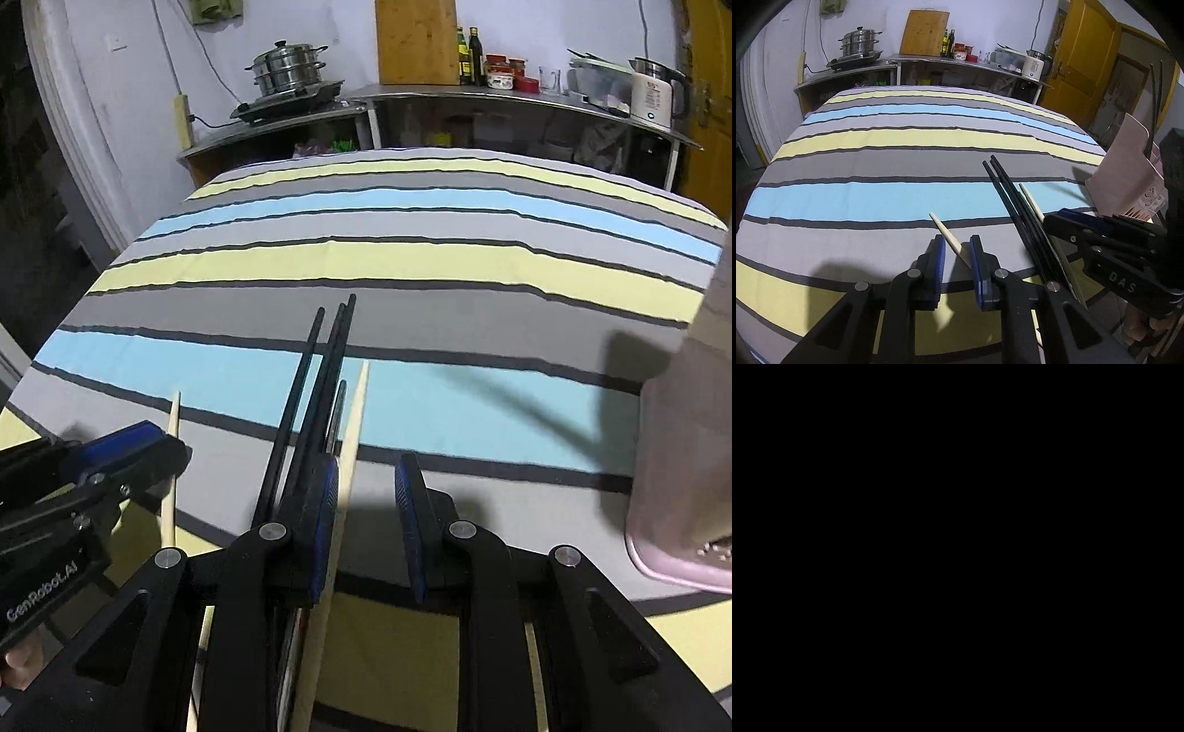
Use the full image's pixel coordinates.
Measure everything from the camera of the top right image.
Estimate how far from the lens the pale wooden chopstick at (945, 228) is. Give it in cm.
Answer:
Looks like 13.6 centimeters.
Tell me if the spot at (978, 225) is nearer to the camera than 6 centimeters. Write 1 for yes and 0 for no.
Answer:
0
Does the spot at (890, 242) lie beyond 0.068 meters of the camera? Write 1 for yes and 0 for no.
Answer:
1
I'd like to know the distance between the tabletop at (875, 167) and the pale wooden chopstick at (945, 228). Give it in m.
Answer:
approx 0.099 meters
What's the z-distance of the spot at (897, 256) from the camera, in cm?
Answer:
Roughly 11.5 centimeters.
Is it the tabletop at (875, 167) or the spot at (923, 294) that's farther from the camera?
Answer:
The tabletop at (875, 167) is the farther one.
